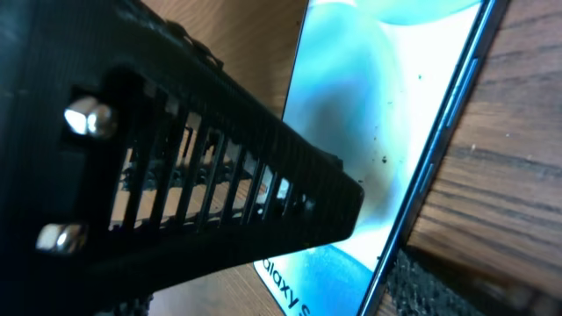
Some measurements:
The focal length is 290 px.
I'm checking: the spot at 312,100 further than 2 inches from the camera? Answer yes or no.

yes

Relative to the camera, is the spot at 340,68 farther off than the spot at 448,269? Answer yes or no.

yes

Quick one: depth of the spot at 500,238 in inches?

roughly 3.0 inches

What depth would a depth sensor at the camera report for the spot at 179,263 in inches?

roughly 2.4 inches

